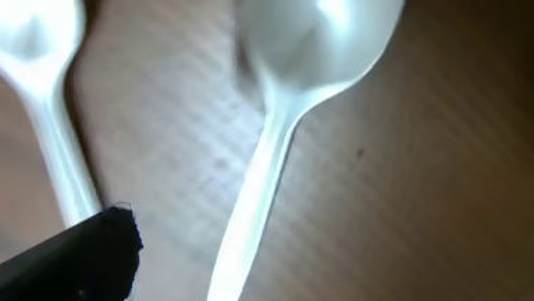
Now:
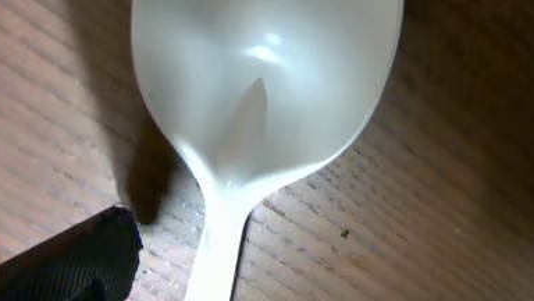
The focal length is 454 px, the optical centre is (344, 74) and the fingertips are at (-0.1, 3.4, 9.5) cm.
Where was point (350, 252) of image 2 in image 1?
[360, 171]
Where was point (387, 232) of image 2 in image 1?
[390, 153]
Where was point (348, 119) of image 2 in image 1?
[369, 47]
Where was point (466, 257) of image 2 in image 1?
[444, 179]
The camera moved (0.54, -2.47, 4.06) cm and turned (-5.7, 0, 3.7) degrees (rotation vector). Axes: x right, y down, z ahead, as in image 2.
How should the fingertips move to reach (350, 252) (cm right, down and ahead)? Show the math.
Same point in image 1: (360, 171)
Lens distortion: small
Corrected for the turn = (360, 171) rotated by (5.7, 0, -3.7) degrees = (364, 123)
Parallax in y = 123 - 252 = -129 px
Pixels from centre = 123 - 74 = 49 px
Depth = (focal length · move down - pixels from centre · move ahead) / parallax = (454 · (-2.47) - 49 · 4.06) / (-129) = (-1121.38 - 198.94) / (-129) = -1320.32 / (-129) = 10.2 cm
Right of the camera = (x - centre x) · depth / focal length = (350 - 344) · 10.2 / 454 = 0.1 cm
Down from the camera = (y - centre y) · depth / focal length = (252 - 74) · 10.2 / 454 = 4.0 cm
From the fingertips = (right, down, depth) - fingertips = (0.1, 4.0, 10.2) - (-0.1, 3.4, 9.5) = (0.2, 0.6, 0.7) cm
Would the fingertips close on that exact spot? yes
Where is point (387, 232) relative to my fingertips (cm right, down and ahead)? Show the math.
Same point in image 1: (390, 153)
Lens distortion: small
Corrected for the turn = (390, 153) rotated by (5.7, 0, -3.7) degrees = (393, 104)
Parallax in y = 104 - 232 = -128 px
Pixels from centre = 104 - 74 = 30 px
Depth = (focal length · move down - pixels from centre · move ahead) / parallax = (454 · (-2.47) - 30 · 4.06) / (-128) = (-1121.38 - 121.8) / (-128) = -1243.18 / (-128) = 9.7 cm
Right of the camera = (x - centre x) · depth / focal length = (387 - 344) · 9.7 / 454 = 0.9 cm
Down from the camera = (y - centre y) · depth / focal length = (232 - 74) · 9.7 / 454 = 3.4 cm
From the fingertips = (right, down, depth) - fingertips = (0.9, 3.4, 9.7) - (-0.1, 3.4, 9.5) = (1.0, 0.0, 0.2) cm
Would the fingertips close on that exact spot? yes
